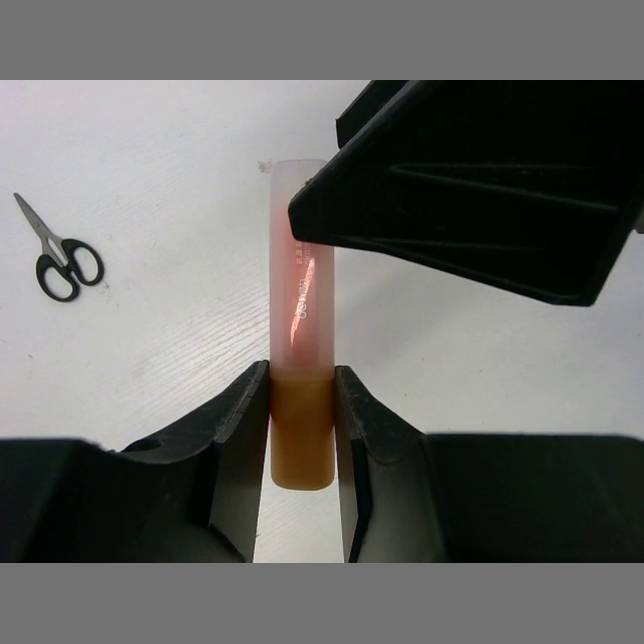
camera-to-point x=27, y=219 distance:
370 mm
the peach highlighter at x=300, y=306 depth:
128 mm
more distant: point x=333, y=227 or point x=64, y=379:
point x=64, y=379
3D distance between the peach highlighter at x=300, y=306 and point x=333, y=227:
30 mm
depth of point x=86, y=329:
370 mm
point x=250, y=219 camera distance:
386 mm
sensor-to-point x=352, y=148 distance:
95 mm
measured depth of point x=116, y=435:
366 mm
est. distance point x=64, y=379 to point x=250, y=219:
232 mm
